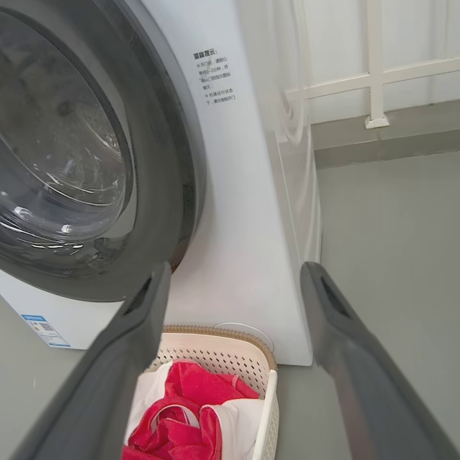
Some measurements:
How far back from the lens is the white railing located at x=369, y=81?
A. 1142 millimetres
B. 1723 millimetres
A
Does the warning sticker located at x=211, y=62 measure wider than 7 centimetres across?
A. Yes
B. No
B
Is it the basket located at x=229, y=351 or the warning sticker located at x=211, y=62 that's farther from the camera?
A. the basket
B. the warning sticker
A
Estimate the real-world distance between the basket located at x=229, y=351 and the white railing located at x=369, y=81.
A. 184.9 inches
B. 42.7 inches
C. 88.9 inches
B
